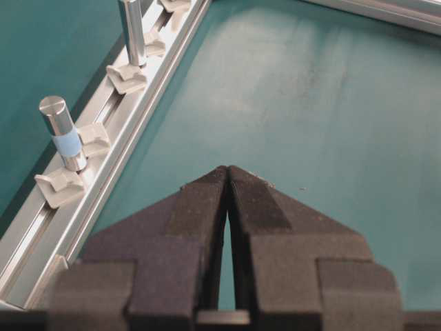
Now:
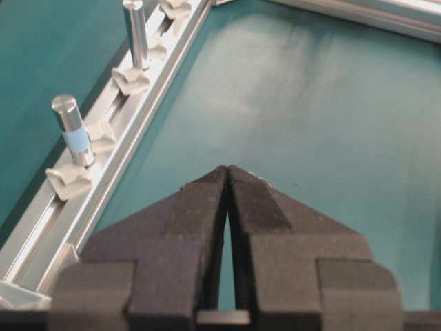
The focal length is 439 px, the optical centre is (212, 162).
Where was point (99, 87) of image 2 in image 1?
[94, 85]
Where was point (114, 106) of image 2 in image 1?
[108, 106]
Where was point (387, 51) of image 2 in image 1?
[397, 46]
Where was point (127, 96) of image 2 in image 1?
[123, 95]
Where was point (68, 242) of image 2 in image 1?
[59, 253]
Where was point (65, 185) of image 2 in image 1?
[56, 191]
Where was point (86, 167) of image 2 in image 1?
[78, 172]
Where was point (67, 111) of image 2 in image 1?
[57, 113]
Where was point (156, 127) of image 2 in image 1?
[154, 127]
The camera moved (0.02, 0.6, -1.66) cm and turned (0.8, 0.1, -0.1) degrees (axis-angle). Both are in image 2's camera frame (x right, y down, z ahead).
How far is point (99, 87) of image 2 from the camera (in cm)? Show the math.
Match in image 1: (94, 85)
Lens distortion: small
Corrected for the turn = (94, 85) rotated by (-0.8, -0.1, 0.1) degrees = (94, 91)
Shift in x = 94 - 99 = -5 px, too small to triangulate
Depth by eye ~ 33.0 cm
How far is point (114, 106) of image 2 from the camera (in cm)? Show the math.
Match in image 1: (108, 106)
Lens distortion: small
Corrected for the turn = (108, 106) rotated by (-0.8, -0.1, 0.1) degrees = (107, 112)
Shift in x = 107 - 114 = -7 px, too small to triangulate
Depth by eye ~ 29.2 cm
